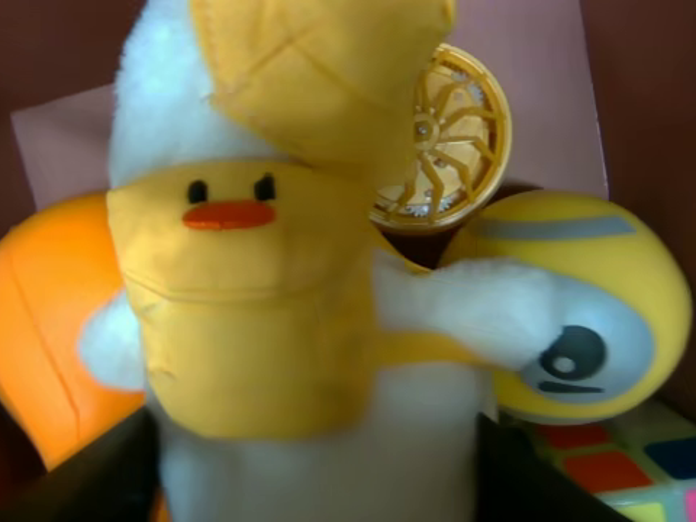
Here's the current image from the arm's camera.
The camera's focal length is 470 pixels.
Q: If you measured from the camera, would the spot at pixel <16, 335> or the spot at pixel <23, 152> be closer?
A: the spot at pixel <16, 335>
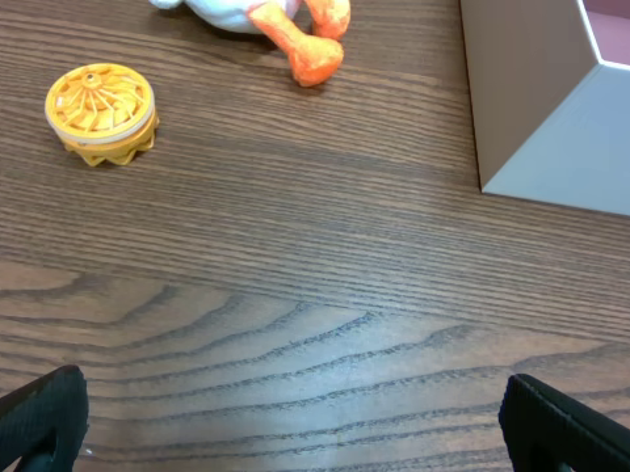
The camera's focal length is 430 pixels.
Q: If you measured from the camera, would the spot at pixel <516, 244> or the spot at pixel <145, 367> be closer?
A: the spot at pixel <145, 367>
